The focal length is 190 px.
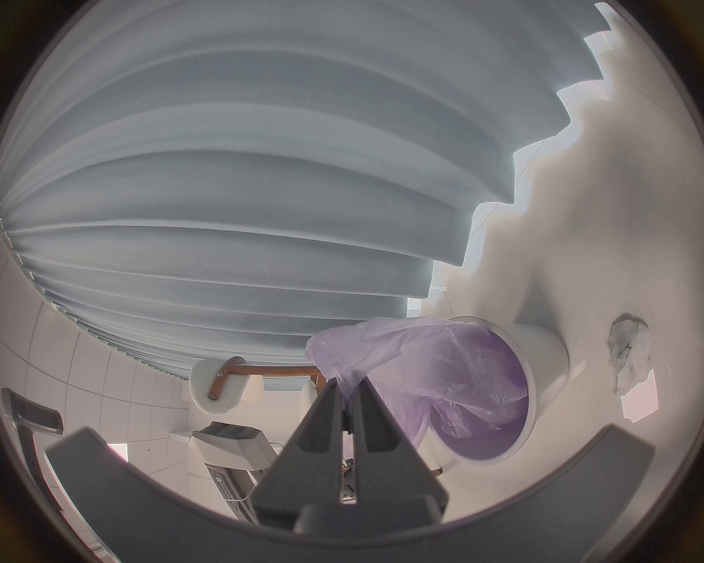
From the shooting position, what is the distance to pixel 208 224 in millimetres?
310

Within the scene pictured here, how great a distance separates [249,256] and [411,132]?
0.449 metres

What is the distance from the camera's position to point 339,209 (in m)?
0.365

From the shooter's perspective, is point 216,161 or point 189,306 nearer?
point 216,161

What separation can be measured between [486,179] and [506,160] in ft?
0.340

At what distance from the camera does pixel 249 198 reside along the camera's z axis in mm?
315

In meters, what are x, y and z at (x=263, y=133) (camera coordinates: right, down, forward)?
(-0.143, -0.242, 0.248)

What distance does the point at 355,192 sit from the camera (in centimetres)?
36.6

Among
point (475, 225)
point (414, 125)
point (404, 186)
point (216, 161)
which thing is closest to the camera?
point (414, 125)

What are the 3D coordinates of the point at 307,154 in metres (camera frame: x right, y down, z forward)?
(-0.081, -0.236, 0.311)

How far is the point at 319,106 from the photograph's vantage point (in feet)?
0.615

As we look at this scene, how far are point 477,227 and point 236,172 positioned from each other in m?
0.595

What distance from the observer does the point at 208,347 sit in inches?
33.76

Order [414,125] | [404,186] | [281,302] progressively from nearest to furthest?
[414,125], [404,186], [281,302]

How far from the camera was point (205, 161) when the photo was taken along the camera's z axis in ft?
0.885

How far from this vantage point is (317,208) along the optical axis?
35.3 cm

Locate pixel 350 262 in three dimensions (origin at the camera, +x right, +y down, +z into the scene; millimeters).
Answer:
(-1, -52, 535)

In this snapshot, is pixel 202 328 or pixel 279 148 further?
pixel 202 328

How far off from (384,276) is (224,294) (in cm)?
52.5

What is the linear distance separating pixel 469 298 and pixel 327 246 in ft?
1.399

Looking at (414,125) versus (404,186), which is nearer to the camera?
(414,125)

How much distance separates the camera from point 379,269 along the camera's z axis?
56.4cm

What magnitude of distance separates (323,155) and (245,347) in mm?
923
